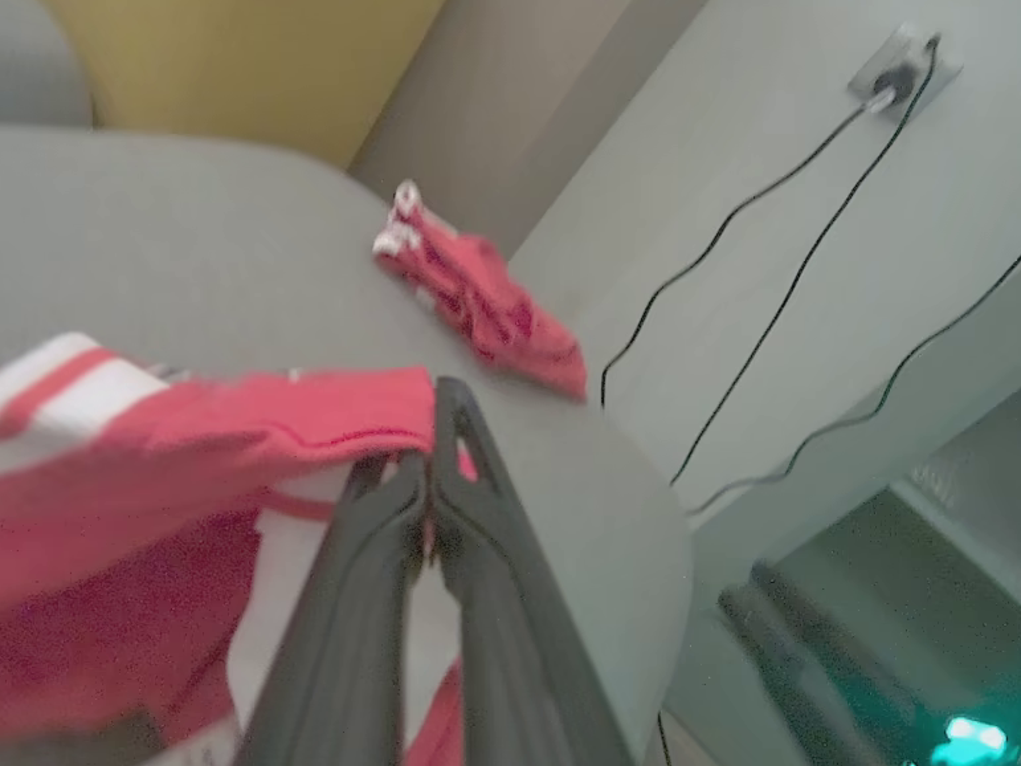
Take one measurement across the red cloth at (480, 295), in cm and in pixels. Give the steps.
Real size ≈ 20.8 cm
Opposite edges: (390, 212), (584, 392)
Size in pixels = √((584 - 390)² + (392 - 212)²) = 265 px
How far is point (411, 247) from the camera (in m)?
0.471
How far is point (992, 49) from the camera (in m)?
0.725
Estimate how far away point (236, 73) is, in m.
0.621
